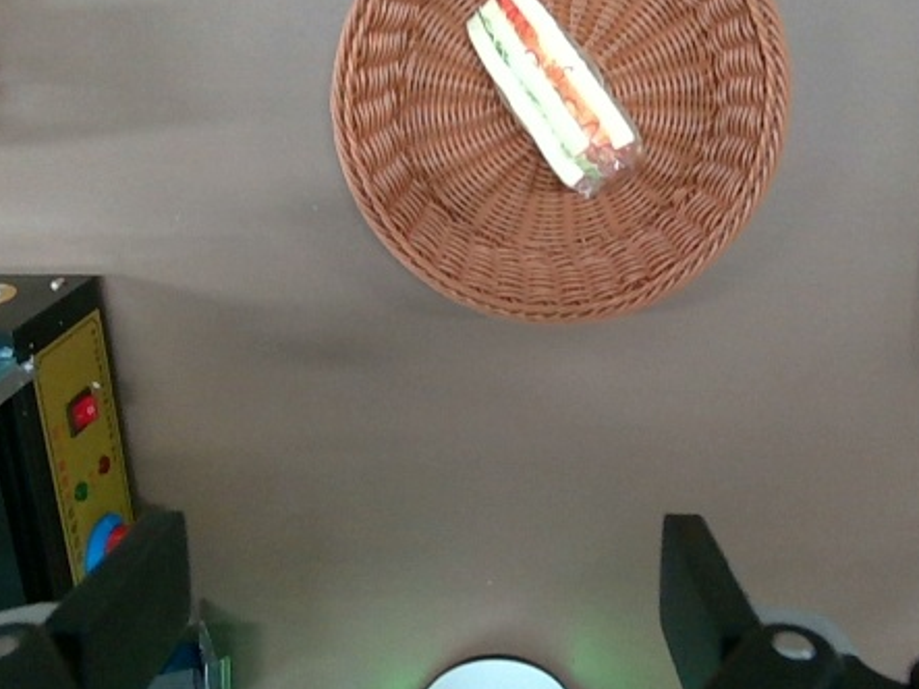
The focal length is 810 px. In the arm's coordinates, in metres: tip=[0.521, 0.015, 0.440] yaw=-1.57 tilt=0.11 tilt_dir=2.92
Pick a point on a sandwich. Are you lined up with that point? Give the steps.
Sandwich: pixel (554, 88)
Spot straight below the gripper: (484, 180)
Offset right in the image ~ 0.044 m
Offset up in the image ~ 0.069 m
Image right, in the arm's axes = (cos(yaw), sin(yaw)) = (cos(-1.57), sin(-1.57)) = (0.001, -1.000)
Image up, in the arm's axes = (-sin(yaw), cos(yaw)) = (1.000, 0.001)
Move = offset right * image right + offset up * image up = 0.044 * (0.001, -1.000) + 0.069 * (1.000, 0.001) = (0.069, -0.044) m
New position = tip + move = (0.521, 0.015) + (0.069, -0.044) = (0.590, -0.029) m
Distance to move = sqrt(0.069**2 + (-0.044)**2) = 0.082 m
Lined up (within 0.02 m)? 0.082 >= 0.02, so no
